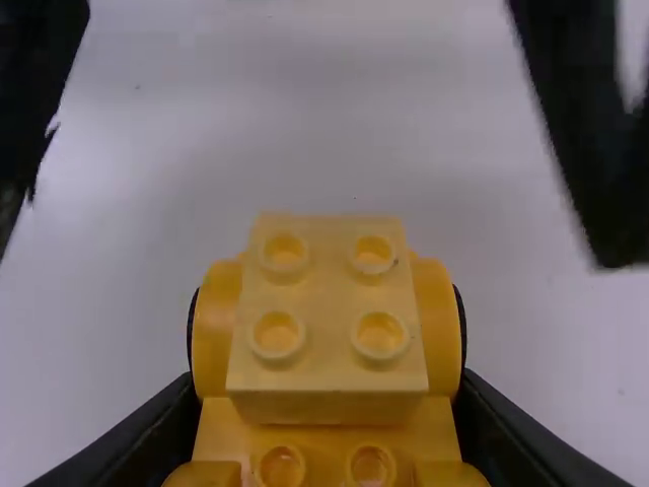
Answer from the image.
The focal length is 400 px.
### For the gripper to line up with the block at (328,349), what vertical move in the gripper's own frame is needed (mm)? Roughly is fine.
30 millimetres up

